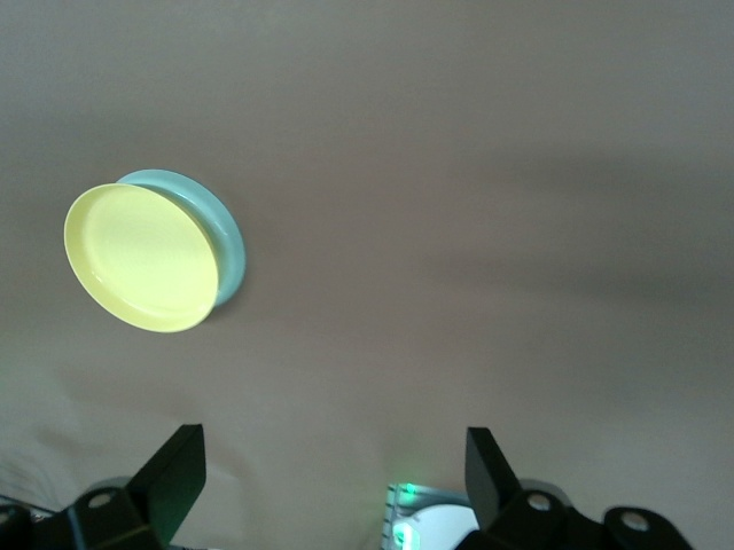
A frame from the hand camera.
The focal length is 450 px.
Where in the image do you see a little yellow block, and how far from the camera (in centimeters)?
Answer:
The camera can't see the little yellow block from here.
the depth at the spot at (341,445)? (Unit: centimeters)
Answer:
The depth of the spot at (341,445) is 64.2 centimetres.
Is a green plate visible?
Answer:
yes
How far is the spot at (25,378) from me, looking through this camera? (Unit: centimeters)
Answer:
The distance from the camera to the spot at (25,378) comes out to 68.1 centimetres.
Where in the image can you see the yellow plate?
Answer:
(143,257)
